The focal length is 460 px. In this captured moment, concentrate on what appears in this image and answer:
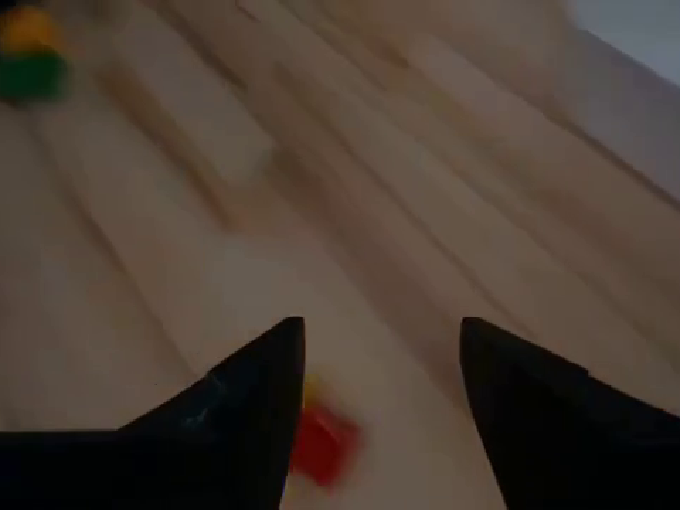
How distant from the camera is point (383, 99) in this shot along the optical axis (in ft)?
0.945

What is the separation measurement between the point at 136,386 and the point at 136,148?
171 millimetres

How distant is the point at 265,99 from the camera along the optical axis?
1.035 ft

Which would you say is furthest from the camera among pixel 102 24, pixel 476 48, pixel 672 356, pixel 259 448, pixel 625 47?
pixel 102 24

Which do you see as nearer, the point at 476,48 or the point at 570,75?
the point at 570,75

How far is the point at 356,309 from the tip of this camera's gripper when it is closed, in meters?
0.155

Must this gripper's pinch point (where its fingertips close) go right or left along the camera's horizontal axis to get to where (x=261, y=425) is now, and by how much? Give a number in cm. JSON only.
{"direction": "left", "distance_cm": 2.3}

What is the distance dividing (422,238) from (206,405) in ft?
0.687

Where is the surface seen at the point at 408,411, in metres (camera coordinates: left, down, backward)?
(-0.036, 0.083, -0.242)

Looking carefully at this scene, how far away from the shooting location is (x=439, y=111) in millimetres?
275

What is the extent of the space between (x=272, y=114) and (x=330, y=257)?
0.110m

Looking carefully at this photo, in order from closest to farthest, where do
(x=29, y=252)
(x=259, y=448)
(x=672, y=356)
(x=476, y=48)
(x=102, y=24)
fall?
(x=259, y=448) < (x=672, y=356) < (x=476, y=48) < (x=29, y=252) < (x=102, y=24)

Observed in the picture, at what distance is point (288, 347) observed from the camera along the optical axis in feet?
0.284

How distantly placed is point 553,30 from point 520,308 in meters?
0.164

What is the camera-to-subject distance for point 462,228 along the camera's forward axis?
0.837 feet

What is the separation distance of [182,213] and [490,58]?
0.723 ft

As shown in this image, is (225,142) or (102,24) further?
(102,24)

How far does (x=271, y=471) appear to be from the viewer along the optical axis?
7.7cm

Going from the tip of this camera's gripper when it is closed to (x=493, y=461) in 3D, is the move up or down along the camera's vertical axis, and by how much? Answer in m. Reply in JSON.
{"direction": "down", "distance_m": 0.021}

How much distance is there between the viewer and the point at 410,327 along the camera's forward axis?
251 mm

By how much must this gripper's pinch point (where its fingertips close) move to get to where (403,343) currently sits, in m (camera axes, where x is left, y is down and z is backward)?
(-0.023, 0.029, -0.142)

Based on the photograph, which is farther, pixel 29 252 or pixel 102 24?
pixel 102 24

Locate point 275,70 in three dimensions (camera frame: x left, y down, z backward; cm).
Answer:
(4.4, -12.8, -31.8)

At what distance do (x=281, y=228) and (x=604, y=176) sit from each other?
0.184 metres

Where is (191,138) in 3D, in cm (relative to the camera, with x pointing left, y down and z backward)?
(10.5, -8.3, -32.7)

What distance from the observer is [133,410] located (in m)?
0.292

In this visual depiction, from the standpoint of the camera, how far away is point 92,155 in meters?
0.353
